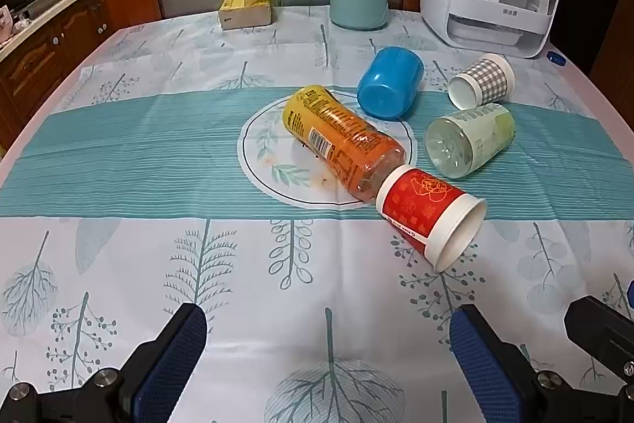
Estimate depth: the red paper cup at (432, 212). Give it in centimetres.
25.1 cm.
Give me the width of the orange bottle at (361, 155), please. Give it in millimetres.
53 mm.
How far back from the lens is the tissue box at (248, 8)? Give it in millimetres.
558 mm.
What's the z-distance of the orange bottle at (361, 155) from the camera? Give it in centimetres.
28.7 cm.
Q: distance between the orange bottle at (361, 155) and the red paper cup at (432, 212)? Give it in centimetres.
7.9 cm.
